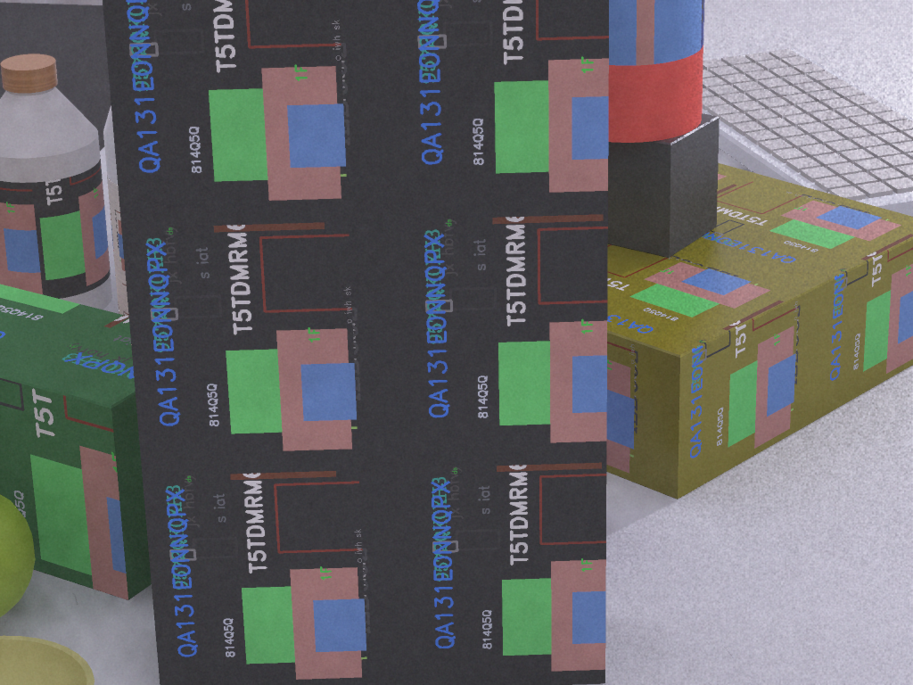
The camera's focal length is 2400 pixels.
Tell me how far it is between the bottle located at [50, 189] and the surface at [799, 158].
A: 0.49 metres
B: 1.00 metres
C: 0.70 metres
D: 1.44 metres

A

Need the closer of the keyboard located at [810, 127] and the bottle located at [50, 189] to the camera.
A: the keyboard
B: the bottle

B

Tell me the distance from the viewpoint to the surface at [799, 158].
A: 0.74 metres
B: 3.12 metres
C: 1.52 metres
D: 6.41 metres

C

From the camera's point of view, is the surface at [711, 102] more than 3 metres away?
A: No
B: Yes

A

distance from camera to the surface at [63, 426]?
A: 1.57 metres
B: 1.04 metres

B

